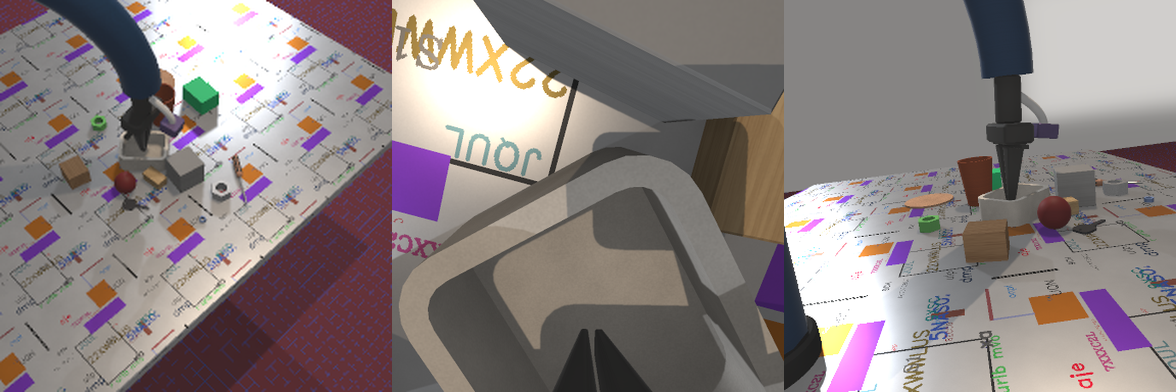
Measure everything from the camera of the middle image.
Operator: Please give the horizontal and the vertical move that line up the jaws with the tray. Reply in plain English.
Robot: The sideways and vertical offset from the gripper's axis to the tray is 0.1 cm right and 1.5 cm up.
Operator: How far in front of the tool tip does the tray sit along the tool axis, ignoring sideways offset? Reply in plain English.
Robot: The along-axis distance from the fingertips to the tray works out to 0.9 cm.
